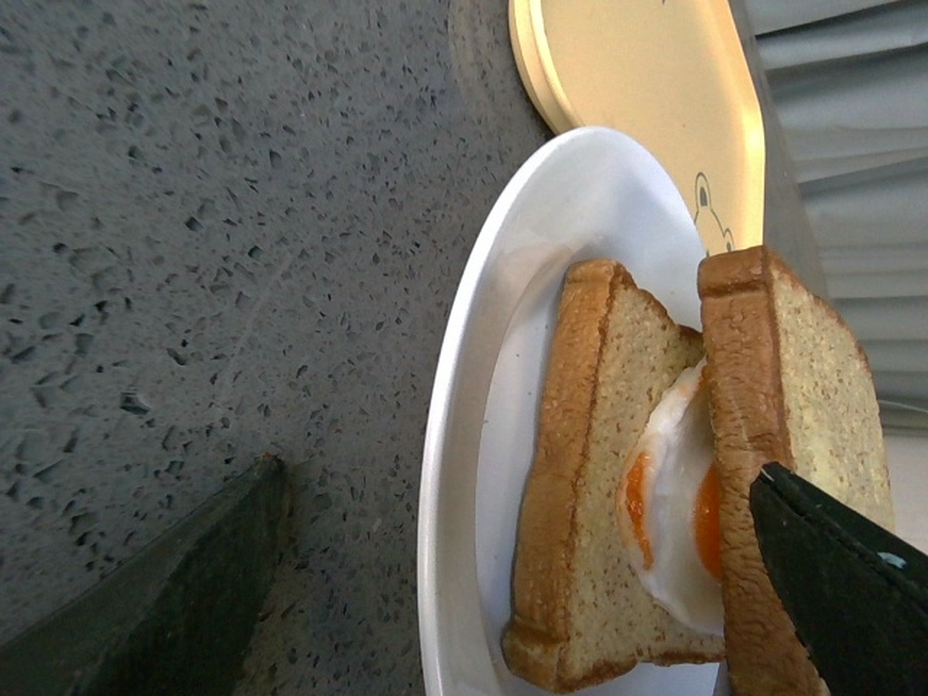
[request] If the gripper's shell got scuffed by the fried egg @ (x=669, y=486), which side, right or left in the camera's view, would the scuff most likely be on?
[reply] right
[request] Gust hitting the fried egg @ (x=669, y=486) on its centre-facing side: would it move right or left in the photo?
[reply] right
